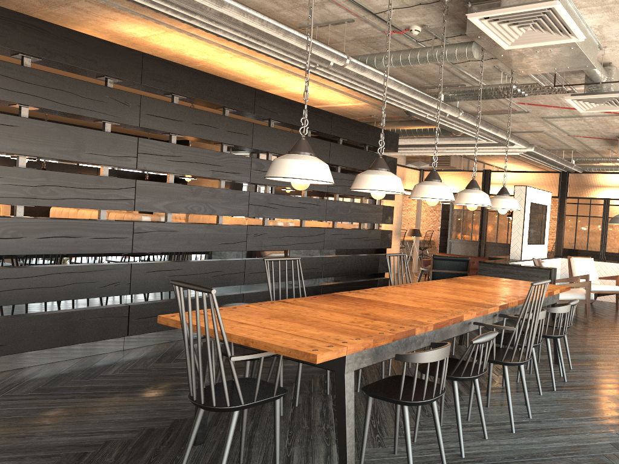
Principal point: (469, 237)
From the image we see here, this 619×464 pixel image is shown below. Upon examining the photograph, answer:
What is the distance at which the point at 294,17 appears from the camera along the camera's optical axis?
4441 mm

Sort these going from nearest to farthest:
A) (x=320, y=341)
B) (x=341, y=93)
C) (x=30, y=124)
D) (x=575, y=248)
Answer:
(x=320, y=341)
(x=30, y=124)
(x=341, y=93)
(x=575, y=248)

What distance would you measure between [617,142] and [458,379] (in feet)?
24.7

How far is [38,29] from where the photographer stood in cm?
389

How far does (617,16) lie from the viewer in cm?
397

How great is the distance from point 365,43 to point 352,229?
296 cm

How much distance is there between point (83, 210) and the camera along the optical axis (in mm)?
5483

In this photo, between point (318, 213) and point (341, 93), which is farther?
point (341, 93)

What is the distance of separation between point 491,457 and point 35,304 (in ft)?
12.6

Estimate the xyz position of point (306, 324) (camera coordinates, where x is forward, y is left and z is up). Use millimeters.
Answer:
(2700, 869, -471)

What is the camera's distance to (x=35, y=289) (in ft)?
13.1

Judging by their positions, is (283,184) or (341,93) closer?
(283,184)

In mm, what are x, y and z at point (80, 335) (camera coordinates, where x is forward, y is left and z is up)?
(4297, 3321, -843)

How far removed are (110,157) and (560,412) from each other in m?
4.38

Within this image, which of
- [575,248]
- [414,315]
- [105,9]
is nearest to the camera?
[414,315]

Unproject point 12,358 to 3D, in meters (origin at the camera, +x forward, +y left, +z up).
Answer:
(3.94, 3.58, -0.95)

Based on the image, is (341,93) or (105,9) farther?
(341,93)

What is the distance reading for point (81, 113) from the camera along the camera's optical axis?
4185mm

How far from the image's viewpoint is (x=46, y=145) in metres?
3.99

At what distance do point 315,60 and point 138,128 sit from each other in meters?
1.90

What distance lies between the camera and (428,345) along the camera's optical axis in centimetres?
302

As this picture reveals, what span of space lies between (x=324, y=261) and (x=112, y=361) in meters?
2.82

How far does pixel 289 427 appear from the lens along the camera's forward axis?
128 inches
